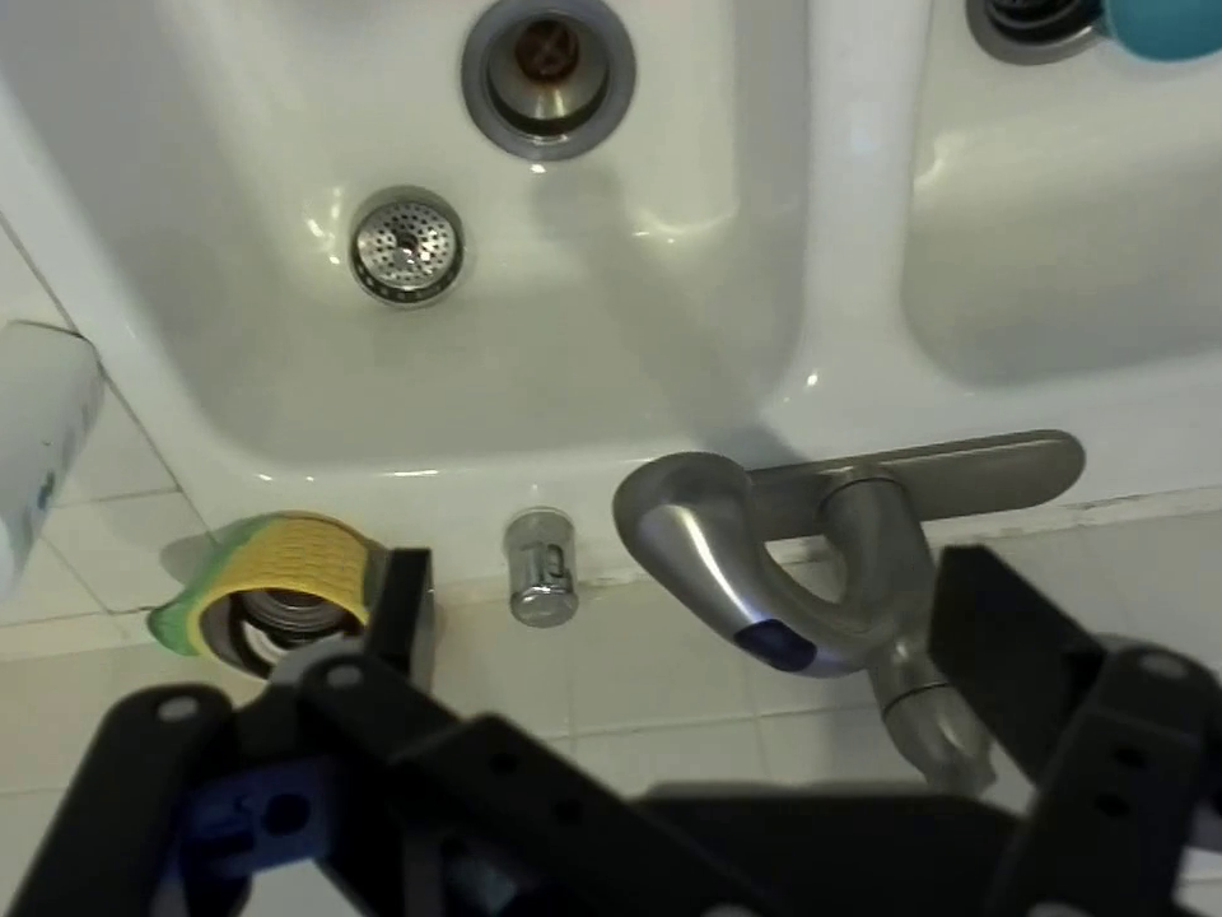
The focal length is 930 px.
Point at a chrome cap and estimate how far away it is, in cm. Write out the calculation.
Pixel: (540, 566)
Edge pixels: (536, 507), (545, 628)
Span in pixels = √((545 − 536)² + (628 − 507)²) = 121 px
Physical span ≈ 7.5 cm
Depth = focal length × physical span ÷ span in pixels = 930 × 7.5 ÷ 121 = 57.6 cm
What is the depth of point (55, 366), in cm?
47.9
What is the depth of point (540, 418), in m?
0.588
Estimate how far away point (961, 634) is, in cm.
15.0
